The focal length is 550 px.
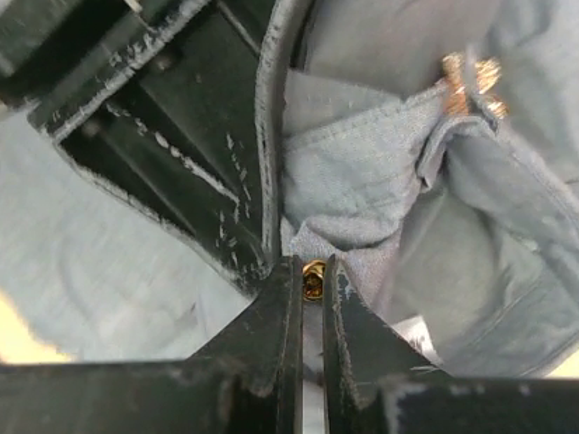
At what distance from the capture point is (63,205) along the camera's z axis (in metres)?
0.265

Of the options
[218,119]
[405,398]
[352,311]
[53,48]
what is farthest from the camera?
[218,119]

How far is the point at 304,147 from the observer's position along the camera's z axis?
156 mm

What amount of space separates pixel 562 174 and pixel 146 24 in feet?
0.615

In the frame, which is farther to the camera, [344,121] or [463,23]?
[463,23]

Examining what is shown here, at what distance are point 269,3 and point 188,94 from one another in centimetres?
3.3

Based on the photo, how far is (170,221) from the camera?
167 millimetres

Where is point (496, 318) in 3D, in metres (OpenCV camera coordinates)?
(0.086, 0.042, 0.225)

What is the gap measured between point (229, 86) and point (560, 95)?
6.11 inches

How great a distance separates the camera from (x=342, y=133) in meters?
0.152

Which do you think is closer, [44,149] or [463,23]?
[463,23]

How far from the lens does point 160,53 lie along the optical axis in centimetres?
13.7

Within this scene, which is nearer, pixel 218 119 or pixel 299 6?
pixel 299 6

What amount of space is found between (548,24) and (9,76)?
7.90 inches

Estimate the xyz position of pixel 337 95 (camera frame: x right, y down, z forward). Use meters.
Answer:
(0.013, -0.034, 0.154)

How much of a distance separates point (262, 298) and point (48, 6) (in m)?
0.076

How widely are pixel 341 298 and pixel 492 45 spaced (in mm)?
159

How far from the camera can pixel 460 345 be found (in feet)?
0.755

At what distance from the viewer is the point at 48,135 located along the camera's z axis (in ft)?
0.473

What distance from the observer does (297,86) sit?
0.156 m

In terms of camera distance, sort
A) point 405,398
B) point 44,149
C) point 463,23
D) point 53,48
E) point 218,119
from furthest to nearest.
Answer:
1. point 44,149
2. point 463,23
3. point 218,119
4. point 53,48
5. point 405,398

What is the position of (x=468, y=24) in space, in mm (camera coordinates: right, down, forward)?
(71, -77, 213)

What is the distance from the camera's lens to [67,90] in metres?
0.136
